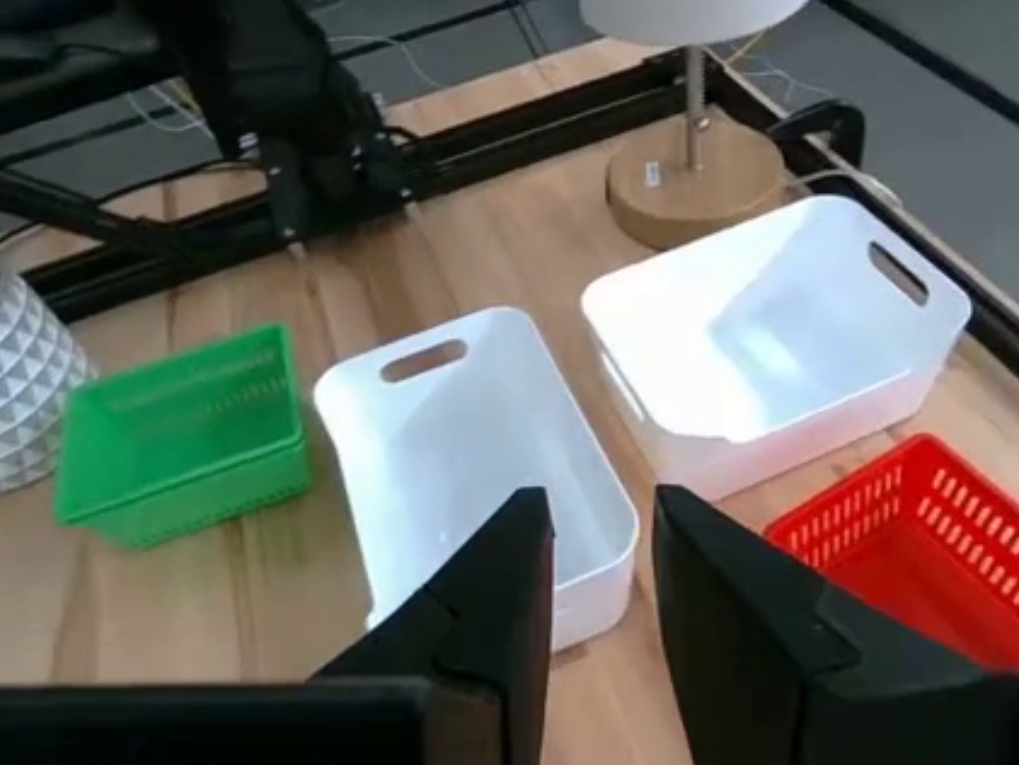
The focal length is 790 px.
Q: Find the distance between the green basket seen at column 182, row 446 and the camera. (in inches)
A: 21.8
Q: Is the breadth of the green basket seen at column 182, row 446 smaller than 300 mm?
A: Yes.
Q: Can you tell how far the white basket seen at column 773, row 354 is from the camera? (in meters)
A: 0.538
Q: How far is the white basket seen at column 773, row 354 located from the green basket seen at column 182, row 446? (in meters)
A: 0.417
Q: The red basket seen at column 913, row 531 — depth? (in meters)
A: 0.438
